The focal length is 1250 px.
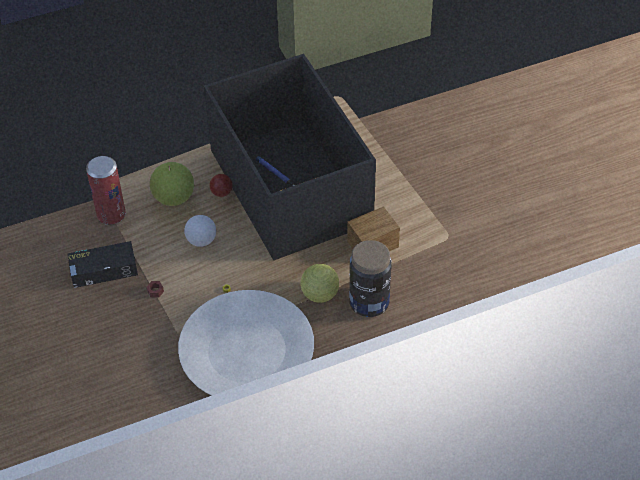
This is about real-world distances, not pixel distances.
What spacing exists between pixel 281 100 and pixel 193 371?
0.594 meters

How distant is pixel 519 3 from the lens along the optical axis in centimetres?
374.2

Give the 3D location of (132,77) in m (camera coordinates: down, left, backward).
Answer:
(-0.464, 0.535, -3.554)

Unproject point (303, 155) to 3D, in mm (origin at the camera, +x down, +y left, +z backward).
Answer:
(-161, 31, -2378)

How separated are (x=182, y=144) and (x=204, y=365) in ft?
4.617

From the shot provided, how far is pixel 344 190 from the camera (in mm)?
2163

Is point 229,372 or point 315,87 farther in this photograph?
point 315,87

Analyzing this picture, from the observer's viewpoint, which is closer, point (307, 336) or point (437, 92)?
point (307, 336)

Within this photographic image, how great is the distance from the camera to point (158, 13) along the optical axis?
3.731m

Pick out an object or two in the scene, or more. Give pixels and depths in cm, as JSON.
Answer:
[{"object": "ball", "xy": [319, 283], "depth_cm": 211.0}, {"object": "box", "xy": [102, 264], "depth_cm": 217.3}]

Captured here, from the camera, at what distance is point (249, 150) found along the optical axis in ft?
7.834

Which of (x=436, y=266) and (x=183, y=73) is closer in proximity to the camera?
(x=436, y=266)

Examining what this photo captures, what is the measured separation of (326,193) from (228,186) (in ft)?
0.758

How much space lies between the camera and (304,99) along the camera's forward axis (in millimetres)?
2388

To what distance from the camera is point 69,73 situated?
3.567m

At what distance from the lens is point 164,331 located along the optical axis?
212.4cm

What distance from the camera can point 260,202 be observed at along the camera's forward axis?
2.159 meters

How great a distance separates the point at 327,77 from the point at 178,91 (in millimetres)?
424
